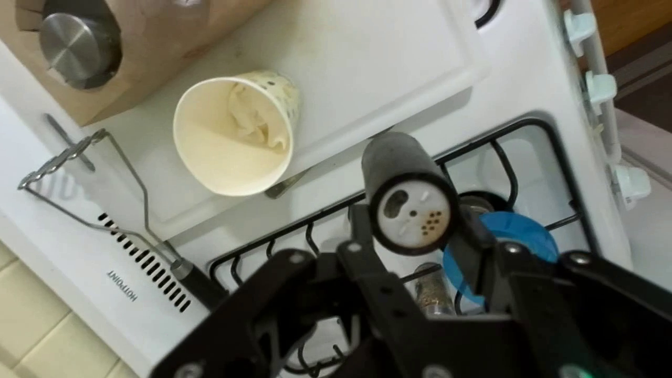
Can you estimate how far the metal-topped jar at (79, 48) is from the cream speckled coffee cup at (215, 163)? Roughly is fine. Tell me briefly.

Close to 12 cm.

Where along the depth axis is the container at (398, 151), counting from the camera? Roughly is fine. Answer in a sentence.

It's 18 cm away.

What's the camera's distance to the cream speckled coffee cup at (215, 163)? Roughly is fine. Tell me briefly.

Estimated at 30 cm.

